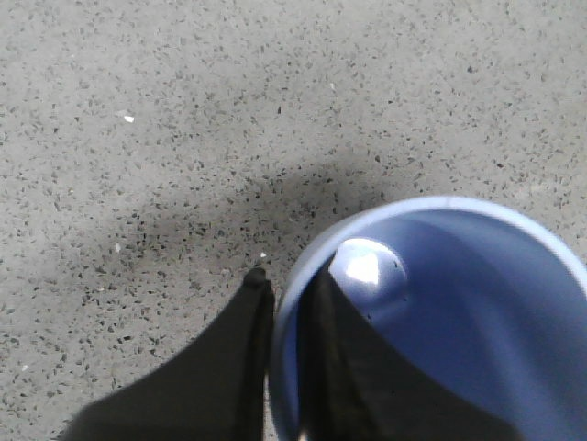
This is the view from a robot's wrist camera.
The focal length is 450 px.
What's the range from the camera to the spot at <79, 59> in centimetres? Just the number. 21.4
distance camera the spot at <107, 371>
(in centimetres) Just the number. 19.6
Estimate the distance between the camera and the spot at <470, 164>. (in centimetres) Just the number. 22.2
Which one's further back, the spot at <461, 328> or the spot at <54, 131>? spot at <54, 131>
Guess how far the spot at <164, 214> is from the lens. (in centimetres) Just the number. 20.7
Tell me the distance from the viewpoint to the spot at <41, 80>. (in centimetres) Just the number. 21.2
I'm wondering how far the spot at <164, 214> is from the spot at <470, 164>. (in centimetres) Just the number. 14.9
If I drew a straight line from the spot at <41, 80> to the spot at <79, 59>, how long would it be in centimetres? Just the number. 2.0
